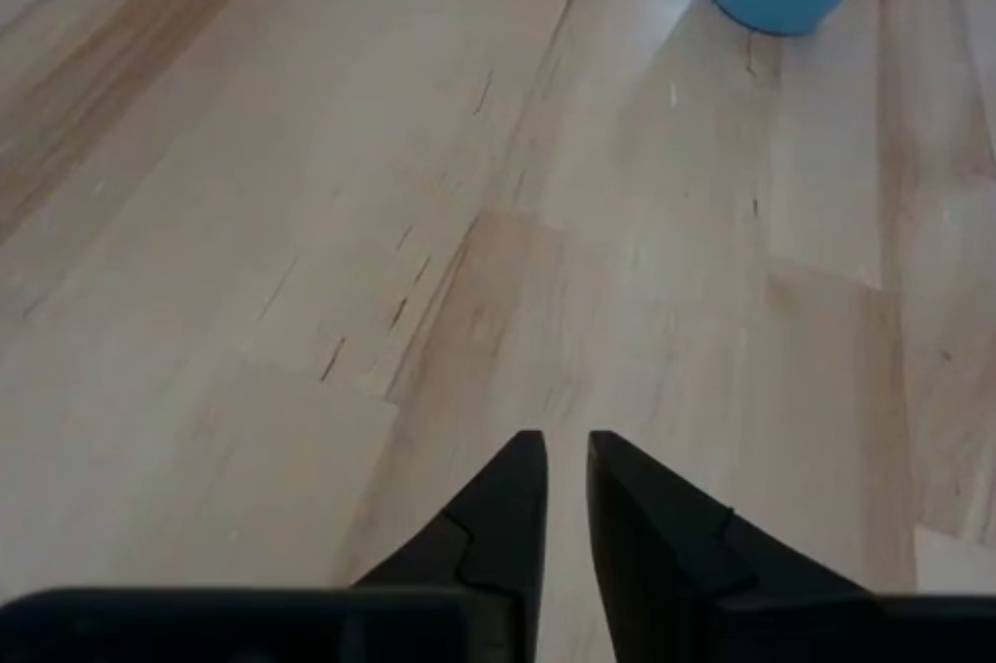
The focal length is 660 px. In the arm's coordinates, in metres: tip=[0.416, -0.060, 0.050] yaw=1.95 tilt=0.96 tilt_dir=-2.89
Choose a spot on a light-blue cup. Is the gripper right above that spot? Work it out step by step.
Light-blue cup: pixel (786, 13)
Where the gripper would land: (518, 565)
Error right in the picture ≈ 0.109 m
Error up in the picture ≈ 0.229 m
Picture right, in the arm's axes = (cos(yaw), sin(yaw)) = (cos(1.95), sin(1.95)) = (-0.370, 0.929)
Picture up, in the arm's axes = (-sin(yaw), cos(yaw)) = (-0.929, -0.370)
Move = error right * picture right + error up * picture up = 0.109 * (-0.370, 0.929) + 0.229 * (-0.929, -0.370) = (-0.253, 0.017) m
New position = tip + move = (0.416, -0.060) + (-0.253, 0.017) = (0.163, -0.043) m
Distance to move = sqrt((-0.253)^2 + 0.017^2) = 0.254 m
Lined up (within 0.02 m)? 0.254 >= 0.02, so no
